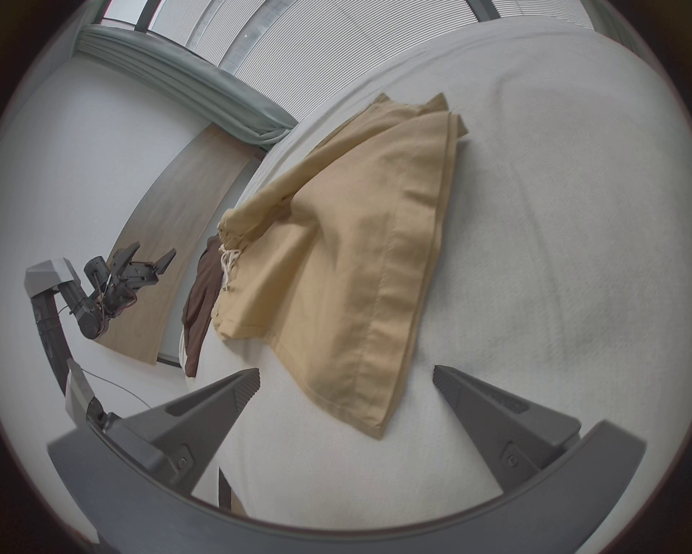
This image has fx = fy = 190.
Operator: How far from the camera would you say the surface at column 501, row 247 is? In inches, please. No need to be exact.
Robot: 3 in
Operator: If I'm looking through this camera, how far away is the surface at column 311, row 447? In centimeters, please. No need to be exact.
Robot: 10 cm
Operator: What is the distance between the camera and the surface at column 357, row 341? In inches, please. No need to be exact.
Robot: 3 in
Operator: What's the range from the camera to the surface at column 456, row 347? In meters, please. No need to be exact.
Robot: 0.07 m
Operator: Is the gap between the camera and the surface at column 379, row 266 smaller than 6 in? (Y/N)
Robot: Y
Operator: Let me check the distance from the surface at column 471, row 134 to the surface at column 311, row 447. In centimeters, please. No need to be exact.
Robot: 25 cm
